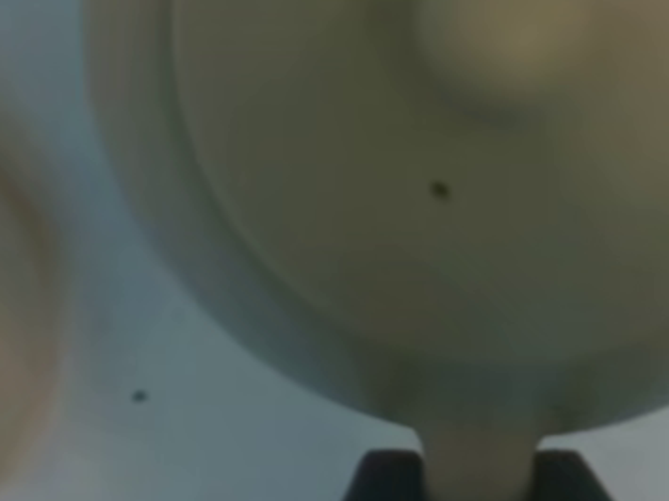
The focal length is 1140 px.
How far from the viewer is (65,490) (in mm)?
305

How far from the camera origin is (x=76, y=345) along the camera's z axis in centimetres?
28.7

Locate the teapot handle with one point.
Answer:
(475,498)

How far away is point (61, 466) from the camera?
0.302 m

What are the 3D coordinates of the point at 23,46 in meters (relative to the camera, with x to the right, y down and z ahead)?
(-0.070, -0.046, 0.264)

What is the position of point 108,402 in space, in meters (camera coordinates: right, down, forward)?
(-0.055, 0.037, 0.291)

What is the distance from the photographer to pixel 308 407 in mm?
277

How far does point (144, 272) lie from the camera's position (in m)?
0.276

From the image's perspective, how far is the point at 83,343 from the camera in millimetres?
286

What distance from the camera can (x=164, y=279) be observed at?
27.6 centimetres

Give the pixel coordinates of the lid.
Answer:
[494,6]

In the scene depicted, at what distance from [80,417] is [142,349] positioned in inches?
1.04

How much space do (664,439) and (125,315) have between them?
0.424 ft

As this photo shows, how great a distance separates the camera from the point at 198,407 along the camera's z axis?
11.35 inches

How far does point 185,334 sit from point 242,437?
1.18 inches

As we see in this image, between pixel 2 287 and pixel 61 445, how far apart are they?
2.10 inches
